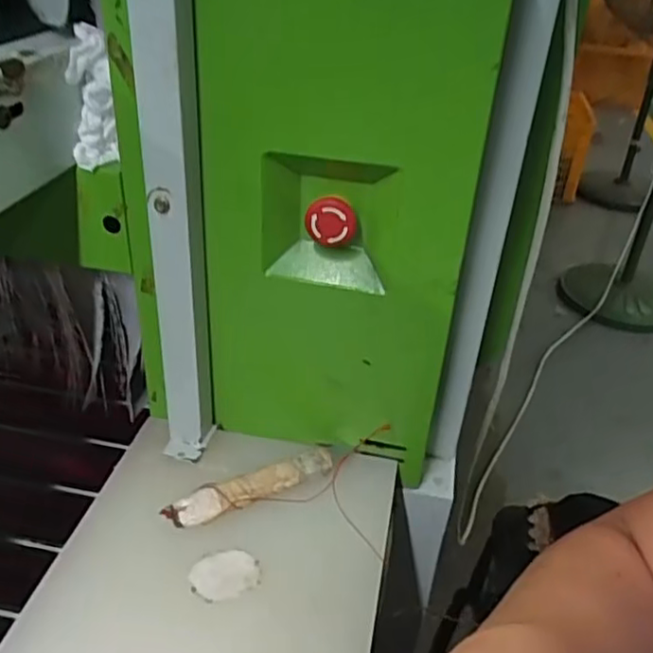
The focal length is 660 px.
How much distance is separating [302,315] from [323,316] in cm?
1.8

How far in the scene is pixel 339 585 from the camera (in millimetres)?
488

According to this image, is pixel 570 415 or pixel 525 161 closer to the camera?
pixel 525 161

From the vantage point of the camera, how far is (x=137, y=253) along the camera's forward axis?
1.704ft

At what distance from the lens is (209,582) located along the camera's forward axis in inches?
18.71

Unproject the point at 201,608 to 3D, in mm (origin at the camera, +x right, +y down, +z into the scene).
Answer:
(-88, 197, 462)

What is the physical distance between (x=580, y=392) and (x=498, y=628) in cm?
169.7

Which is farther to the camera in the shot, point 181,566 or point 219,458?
point 219,458

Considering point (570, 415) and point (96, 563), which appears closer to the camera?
point (96, 563)

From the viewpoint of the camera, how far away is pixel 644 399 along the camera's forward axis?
1.873 metres

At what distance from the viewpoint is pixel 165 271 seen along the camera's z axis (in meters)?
0.510

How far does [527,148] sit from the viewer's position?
0.478m

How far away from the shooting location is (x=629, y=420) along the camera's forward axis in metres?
1.837

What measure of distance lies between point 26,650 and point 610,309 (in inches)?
82.81

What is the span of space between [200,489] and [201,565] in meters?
0.064

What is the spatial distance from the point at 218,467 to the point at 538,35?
1.356ft

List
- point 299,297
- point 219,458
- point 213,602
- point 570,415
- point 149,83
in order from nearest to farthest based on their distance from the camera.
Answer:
point 149,83 → point 213,602 → point 299,297 → point 219,458 → point 570,415

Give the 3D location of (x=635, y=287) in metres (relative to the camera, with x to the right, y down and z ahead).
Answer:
(1.042, -0.132, 2.223)

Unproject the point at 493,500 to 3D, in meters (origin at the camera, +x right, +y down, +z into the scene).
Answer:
(0.394, 0.410, 1.556)

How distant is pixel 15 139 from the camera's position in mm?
420

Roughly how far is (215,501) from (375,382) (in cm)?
16.2

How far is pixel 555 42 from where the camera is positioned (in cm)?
45.2

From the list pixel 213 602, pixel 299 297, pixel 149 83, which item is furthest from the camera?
pixel 299 297
